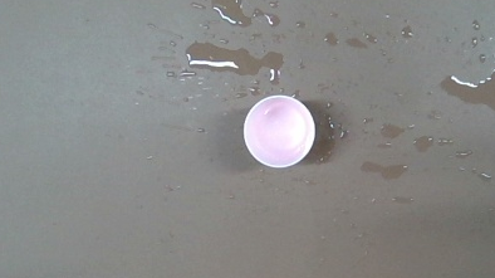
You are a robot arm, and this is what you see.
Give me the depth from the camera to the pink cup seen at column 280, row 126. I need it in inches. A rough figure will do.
21 inches

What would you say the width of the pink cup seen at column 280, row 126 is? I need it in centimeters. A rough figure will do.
8 centimeters

